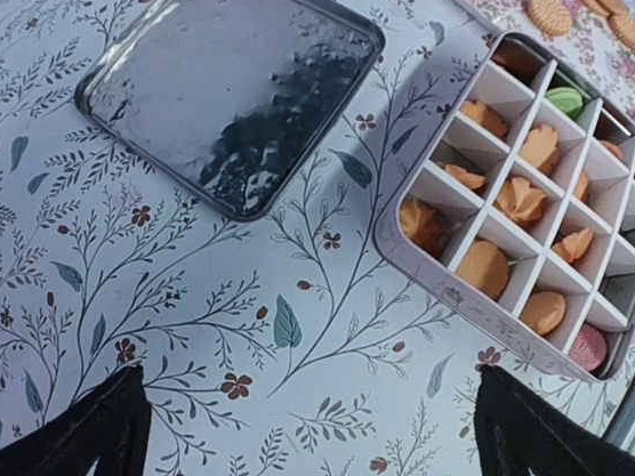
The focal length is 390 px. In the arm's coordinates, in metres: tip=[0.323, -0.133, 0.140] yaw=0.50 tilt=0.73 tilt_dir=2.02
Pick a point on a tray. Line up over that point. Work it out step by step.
Tray: at (612, 281)
Spot straight below the gripper: (303, 344)
Error right in the picture ≈ 0.230 m
Error up in the picture ≈ 0.024 m
Picture right, in the arm's axes = (cos(yaw), sin(yaw)) = (cos(0.50), sin(0.50)) = (0.878, 0.479)
Picture up, in the arm's axes = (-sin(yaw), cos(yaw)) = (-0.479, 0.878)
Move = error right · picture right + error up · picture up = 0.230 · (0.878, 0.479) + 0.024 · (-0.479, 0.878) = (0.190, 0.131) m
Goal = tip + move = (0.323, -0.133) + (0.190, 0.131) = (0.513, -0.002) m
Distance to move = √(0.190² + 0.131²) = 0.231 m
Lined up to begin with (within 0.02 m)? 0.231 ≥ 0.02, so no
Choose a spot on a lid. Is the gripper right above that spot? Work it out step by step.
Lid: at (231, 77)
Spot straight below the gripper: (303, 344)
Error right in the picture ≈ -0.053 m
Error up in the picture ≈ 0.183 m
Picture right, in the arm's axes = (cos(yaw), sin(yaw)) = (cos(0.50), sin(0.50)) = (0.878, 0.479)
Picture up, in the arm's axes = (-sin(yaw), cos(yaw)) = (-0.479, 0.878)
Move = error right · picture right + error up · picture up = -0.053 · (0.878, 0.479) + 0.183 · (-0.479, 0.878) = (-0.134, 0.135) m
Goal = tip + move = (0.323, -0.133) + (-0.134, 0.135) = (0.189, 0.002) m
Distance to move = √((-0.134)² + 0.135²) = 0.190 m
Lined up (within 0.02 m)? 0.190 ≥ 0.02, so no
